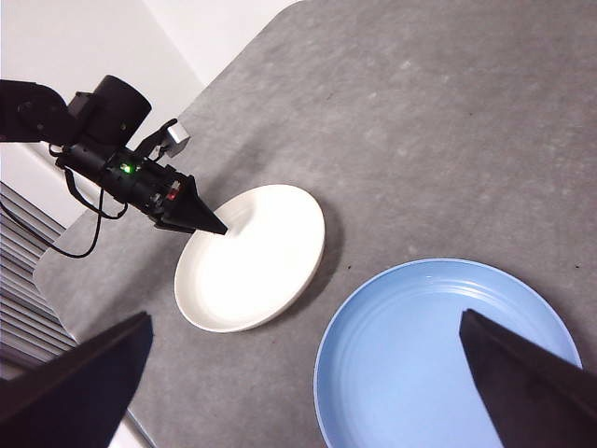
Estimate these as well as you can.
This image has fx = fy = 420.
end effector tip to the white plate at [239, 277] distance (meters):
0.378
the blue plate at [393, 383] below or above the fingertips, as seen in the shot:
below
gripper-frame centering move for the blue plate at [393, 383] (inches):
right: 2.8; down: 7.0
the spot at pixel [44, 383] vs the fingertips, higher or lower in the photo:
lower
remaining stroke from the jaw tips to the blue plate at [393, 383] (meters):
0.173
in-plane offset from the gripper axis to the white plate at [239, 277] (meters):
left: 0.078; down: 0.166
